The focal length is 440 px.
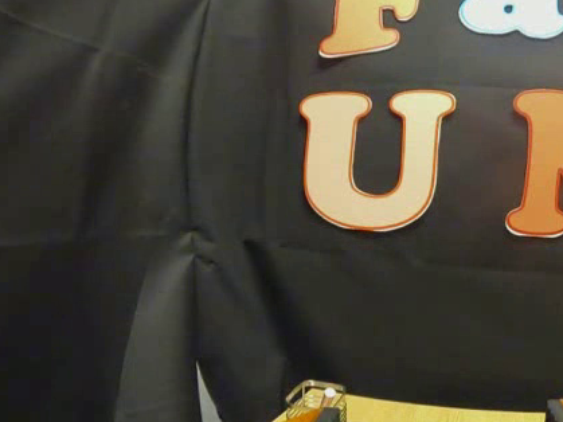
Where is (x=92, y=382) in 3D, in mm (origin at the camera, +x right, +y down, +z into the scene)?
(-383, 336, 686)

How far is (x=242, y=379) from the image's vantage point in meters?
0.922

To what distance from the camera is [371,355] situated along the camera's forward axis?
2.676 ft

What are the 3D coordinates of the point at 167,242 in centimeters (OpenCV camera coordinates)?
(-25.2, 7.3, 91.1)

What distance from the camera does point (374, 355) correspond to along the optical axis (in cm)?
81.3

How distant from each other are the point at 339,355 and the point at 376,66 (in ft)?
2.234

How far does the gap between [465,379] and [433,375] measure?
6.6cm

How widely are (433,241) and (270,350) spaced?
46.1 centimetres

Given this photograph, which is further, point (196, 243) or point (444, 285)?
point (196, 243)

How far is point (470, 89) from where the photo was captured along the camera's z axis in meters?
0.722

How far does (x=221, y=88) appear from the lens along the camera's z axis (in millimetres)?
964

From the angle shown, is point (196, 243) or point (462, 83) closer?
point (462, 83)

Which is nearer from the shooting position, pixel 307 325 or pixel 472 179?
pixel 472 179

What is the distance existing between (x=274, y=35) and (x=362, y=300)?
0.704 meters

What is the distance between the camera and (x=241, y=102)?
955mm

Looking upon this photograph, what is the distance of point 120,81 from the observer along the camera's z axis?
0.809 metres

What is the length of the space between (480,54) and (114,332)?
92.6 cm

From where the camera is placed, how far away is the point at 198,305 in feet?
3.085

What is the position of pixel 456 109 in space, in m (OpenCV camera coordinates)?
(0.315, -0.220, 0.732)

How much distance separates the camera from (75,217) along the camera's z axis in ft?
2.351

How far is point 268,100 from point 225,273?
0.437m
